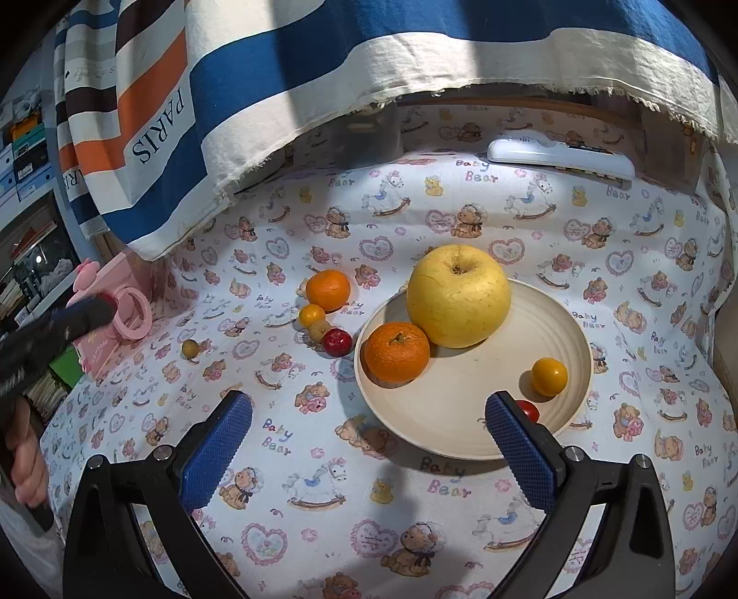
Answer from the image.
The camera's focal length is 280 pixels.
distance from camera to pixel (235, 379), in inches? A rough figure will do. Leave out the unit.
10

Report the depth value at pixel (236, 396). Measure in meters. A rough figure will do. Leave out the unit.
0.10

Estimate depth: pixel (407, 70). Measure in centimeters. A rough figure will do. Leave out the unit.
13

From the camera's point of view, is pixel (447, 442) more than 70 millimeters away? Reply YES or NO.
YES

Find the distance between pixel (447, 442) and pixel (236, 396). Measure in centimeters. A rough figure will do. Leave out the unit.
14

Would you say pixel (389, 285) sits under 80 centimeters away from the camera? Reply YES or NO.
YES

